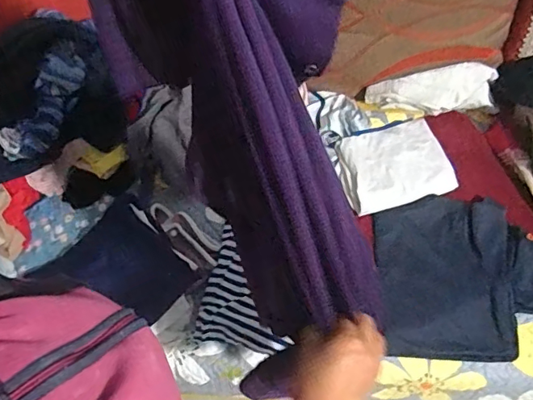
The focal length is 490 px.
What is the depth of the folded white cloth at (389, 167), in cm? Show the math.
Opposite edges: (341, 183), (446, 153)
Actual size ≈ 23.3 cm
Apparent size = √((446 - 341)² + (183 - 153)²) = 109 px
Depth = focal length × actual size / apparent size = 490 × 23.3 / 109 = 104.7 cm
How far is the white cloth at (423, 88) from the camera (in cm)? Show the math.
Opposite edges: (364, 97), (498, 77)
Actual size ≈ 30.7 cm
Apparent size = √((498 - 364)² + (97 - 77)²) = 135 px
Depth = focal length × actual size / apparent size = 490 × 30.7 / 135 = 111.4 cm
